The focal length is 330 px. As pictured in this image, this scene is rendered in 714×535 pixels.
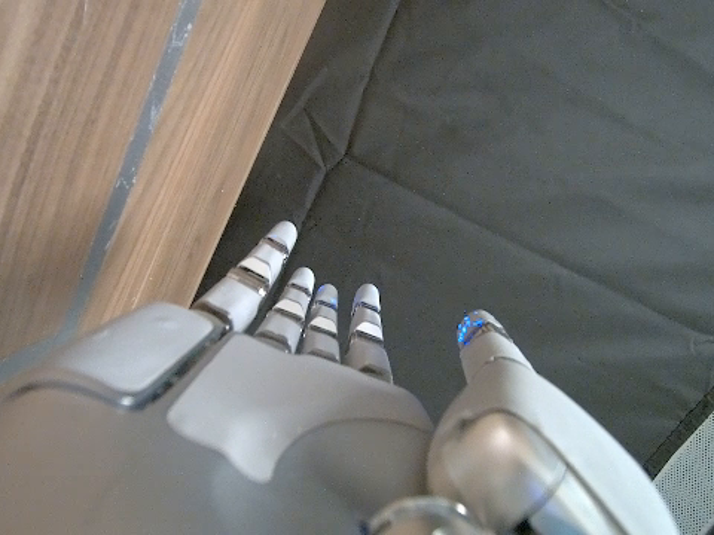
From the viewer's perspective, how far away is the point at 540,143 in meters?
0.486

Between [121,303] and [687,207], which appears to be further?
[687,207]

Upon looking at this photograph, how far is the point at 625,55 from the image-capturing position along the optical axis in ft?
1.522

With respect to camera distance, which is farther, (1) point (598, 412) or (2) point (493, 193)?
(1) point (598, 412)

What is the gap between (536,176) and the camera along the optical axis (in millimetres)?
497

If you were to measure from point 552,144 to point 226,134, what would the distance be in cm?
43.9

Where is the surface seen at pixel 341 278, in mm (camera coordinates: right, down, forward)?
(-26, 17, 520)

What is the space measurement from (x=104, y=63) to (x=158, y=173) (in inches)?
3.70

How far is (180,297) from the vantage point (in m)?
0.424

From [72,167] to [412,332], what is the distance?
47.2 centimetres

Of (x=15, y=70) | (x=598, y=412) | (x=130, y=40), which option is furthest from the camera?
(x=598, y=412)

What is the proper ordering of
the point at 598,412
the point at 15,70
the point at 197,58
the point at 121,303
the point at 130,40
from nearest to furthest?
the point at 15,70
the point at 130,40
the point at 197,58
the point at 121,303
the point at 598,412

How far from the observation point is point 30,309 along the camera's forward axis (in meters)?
0.182

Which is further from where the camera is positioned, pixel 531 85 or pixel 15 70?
pixel 531 85

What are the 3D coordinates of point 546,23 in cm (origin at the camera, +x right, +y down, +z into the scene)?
(24.5, -29.3, 45.0)

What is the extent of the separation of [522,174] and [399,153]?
18.3cm

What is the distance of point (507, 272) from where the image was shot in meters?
0.530

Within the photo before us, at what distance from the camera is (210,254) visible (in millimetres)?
458

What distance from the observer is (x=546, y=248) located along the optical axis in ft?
1.718

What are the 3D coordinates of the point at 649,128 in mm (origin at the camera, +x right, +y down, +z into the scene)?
(409, -179, 487)

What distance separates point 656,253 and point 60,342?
2.429 feet

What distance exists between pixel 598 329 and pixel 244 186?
0.602m

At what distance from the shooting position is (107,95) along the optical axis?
0.169m
